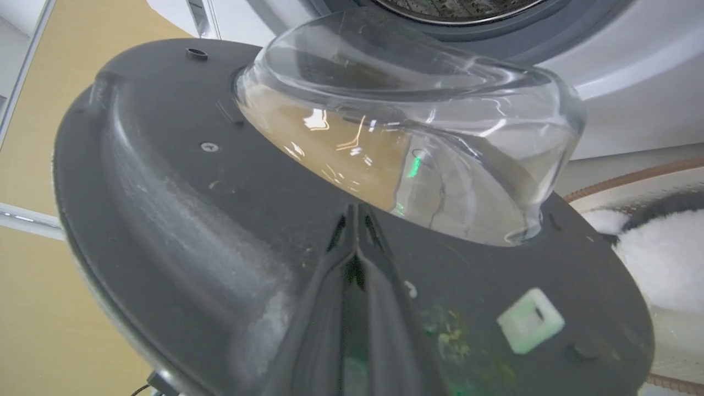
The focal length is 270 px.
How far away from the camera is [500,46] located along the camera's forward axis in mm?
341

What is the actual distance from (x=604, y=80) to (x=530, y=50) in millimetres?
98

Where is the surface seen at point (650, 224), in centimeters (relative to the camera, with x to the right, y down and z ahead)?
(36.2, 3.5, 31.0)

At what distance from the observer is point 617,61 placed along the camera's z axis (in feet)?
0.94

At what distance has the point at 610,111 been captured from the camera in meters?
0.35

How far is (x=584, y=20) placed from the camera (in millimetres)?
260

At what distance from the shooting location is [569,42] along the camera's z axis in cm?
28.8

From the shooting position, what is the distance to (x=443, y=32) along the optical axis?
1.313 feet

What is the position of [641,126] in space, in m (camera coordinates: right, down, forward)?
(0.399, -0.095, 0.354)

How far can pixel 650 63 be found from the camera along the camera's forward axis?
267 mm

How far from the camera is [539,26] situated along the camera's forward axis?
0.967 feet

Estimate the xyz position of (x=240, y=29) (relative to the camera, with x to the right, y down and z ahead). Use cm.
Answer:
(-16.8, -24.9, 40.1)

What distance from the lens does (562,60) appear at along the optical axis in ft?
1.02
